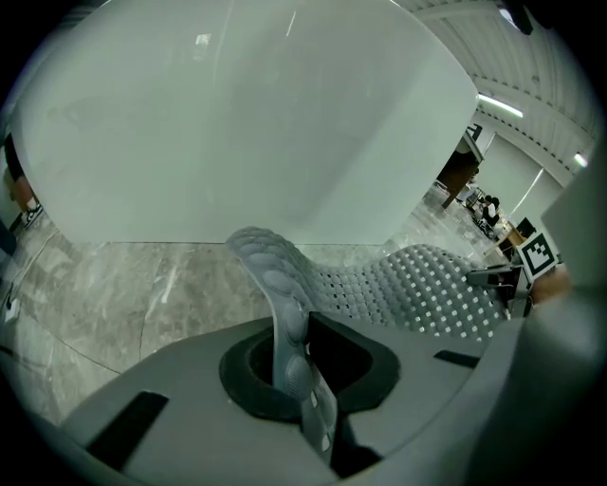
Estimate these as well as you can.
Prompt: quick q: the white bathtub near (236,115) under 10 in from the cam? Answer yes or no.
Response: yes

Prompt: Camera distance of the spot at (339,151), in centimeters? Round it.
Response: 22 cm

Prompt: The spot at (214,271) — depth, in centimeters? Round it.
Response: 30 cm

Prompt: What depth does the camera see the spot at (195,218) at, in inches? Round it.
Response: 11 in

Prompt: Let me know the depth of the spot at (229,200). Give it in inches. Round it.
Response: 10 in

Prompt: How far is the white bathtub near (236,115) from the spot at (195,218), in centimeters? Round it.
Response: 23 cm

